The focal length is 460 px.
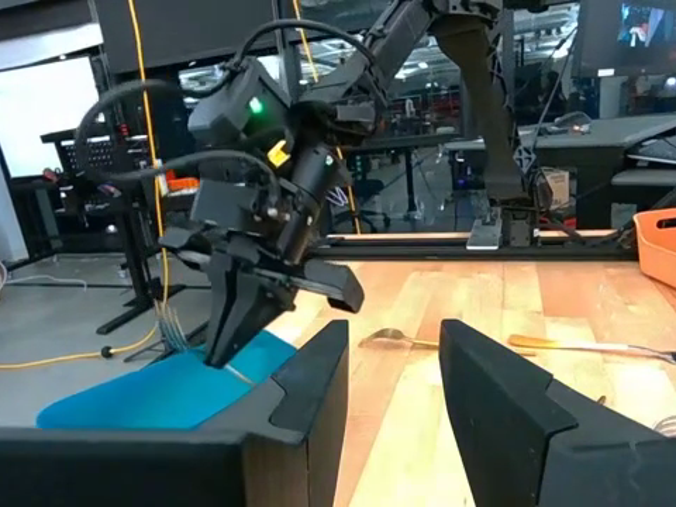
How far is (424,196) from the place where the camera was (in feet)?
11.544

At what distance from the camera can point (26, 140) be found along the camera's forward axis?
381.0 centimetres

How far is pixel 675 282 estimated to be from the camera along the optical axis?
1.782ft

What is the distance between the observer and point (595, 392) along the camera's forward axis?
0.382 m

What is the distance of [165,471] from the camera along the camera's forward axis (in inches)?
1.41

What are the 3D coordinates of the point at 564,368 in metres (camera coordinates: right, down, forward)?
(0.214, 0.108, 0.422)

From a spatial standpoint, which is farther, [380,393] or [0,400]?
[0,400]

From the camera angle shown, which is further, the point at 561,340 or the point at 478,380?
the point at 561,340

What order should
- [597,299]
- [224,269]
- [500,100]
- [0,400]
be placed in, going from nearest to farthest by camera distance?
1. [224,269]
2. [597,299]
3. [500,100]
4. [0,400]

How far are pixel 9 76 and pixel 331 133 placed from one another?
439.9 centimetres

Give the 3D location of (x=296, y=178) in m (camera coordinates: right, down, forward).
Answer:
(-0.035, -0.064, 0.390)

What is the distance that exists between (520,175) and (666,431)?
406 millimetres

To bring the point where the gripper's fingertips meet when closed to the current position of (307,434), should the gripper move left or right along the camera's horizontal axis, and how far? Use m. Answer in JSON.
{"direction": "left", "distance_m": 0.017}

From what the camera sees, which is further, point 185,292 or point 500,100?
point 185,292

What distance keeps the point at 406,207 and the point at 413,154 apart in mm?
413

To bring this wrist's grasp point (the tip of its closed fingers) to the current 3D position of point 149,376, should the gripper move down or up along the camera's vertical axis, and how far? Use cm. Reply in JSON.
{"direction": "down", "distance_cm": 9.1}

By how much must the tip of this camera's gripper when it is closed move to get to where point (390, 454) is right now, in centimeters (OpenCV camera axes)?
(2.7, 13.2, 23.3)

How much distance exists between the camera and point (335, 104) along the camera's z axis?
398 millimetres

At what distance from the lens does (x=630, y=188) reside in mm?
935

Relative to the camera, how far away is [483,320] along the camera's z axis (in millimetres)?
532

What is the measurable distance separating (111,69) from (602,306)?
388.2 cm

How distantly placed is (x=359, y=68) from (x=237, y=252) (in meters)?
0.211

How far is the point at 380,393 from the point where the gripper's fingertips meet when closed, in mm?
331

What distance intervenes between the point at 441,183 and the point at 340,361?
3.529 metres

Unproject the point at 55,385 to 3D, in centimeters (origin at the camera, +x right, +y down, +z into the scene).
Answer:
(-137.0, 63.9, 222.6)

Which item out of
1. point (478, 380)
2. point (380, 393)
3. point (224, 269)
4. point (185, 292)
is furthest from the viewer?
point (185, 292)

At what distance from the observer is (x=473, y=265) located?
71.3cm
